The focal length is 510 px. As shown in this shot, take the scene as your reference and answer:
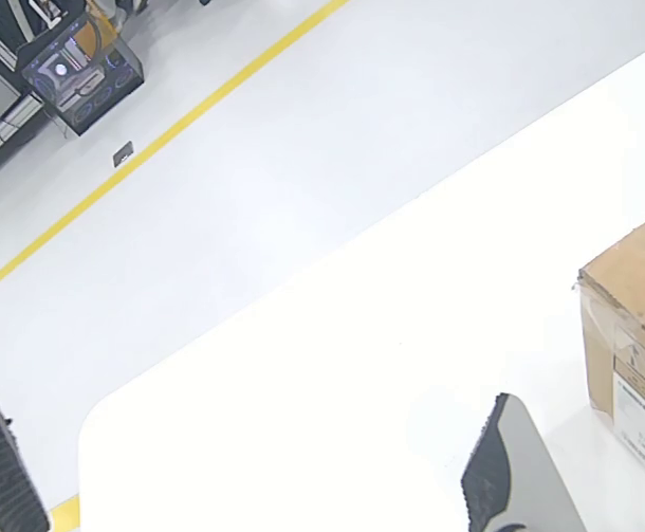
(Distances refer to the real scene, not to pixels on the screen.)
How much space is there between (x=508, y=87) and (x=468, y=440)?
1.313 metres

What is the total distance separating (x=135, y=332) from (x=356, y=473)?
53.52 inches

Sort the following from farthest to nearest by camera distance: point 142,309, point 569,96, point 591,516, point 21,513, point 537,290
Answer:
point 142,309 > point 569,96 > point 537,290 > point 591,516 > point 21,513

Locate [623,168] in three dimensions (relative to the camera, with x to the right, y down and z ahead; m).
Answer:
(0.240, -0.075, 0.460)

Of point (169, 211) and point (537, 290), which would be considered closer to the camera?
point (537, 290)

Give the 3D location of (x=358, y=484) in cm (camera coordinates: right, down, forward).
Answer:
(3.2, 17.3, 38.9)

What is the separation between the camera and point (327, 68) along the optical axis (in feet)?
6.390

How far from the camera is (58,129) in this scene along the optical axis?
288.0 centimetres

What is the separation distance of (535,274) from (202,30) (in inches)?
101.87

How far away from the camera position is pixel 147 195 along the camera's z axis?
2.032 m

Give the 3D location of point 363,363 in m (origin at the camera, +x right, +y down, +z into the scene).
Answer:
(0.037, 0.086, 0.453)

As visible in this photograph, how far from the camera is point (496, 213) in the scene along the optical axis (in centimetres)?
48.6

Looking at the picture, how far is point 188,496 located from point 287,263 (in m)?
1.053

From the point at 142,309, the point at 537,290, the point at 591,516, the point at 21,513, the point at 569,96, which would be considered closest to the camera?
the point at 21,513

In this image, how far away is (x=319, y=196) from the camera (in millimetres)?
1571

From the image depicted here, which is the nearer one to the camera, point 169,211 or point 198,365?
point 198,365

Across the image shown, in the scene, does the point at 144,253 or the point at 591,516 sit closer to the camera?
the point at 591,516

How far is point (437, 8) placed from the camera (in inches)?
72.74

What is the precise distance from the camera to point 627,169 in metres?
0.458

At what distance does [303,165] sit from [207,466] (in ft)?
4.387

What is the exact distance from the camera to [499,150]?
0.524m

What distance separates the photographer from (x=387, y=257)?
509mm

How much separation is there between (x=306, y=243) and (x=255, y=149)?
1.762 feet
